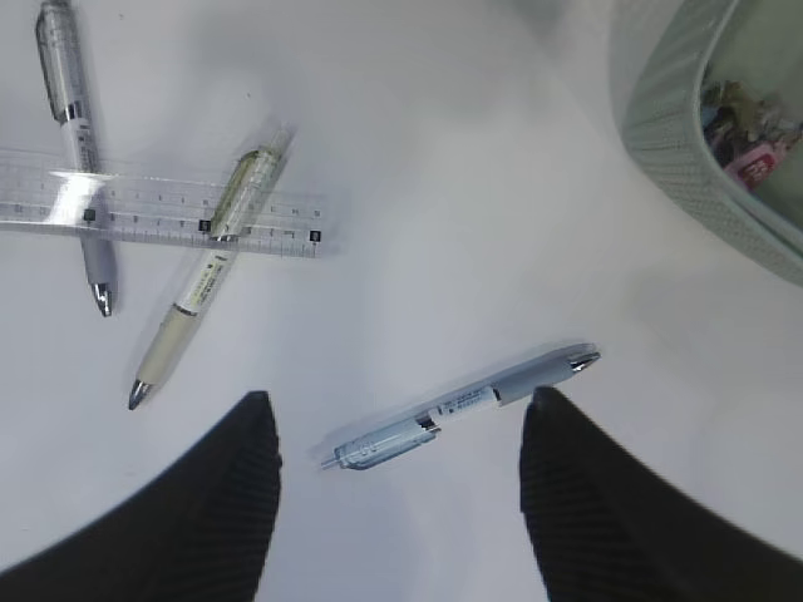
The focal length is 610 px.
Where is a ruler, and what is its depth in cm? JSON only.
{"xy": [152, 210], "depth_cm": 28.2}
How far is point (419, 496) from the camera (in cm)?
31.4
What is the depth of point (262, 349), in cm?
30.0
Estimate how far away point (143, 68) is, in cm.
28.2
